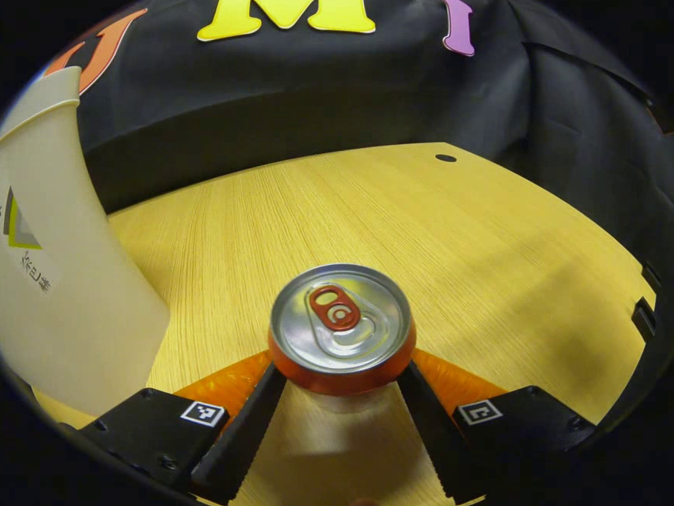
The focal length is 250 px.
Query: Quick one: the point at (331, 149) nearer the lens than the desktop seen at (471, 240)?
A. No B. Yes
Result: A.
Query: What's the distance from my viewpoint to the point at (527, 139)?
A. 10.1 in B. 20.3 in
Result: B.
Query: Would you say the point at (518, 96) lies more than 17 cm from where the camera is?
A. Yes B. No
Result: A.
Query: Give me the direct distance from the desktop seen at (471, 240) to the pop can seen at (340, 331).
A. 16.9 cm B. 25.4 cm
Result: B.
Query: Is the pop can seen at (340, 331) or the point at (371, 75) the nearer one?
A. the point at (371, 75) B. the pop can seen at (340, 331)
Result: B.
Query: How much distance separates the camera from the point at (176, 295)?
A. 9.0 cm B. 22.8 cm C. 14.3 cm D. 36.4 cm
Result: B.
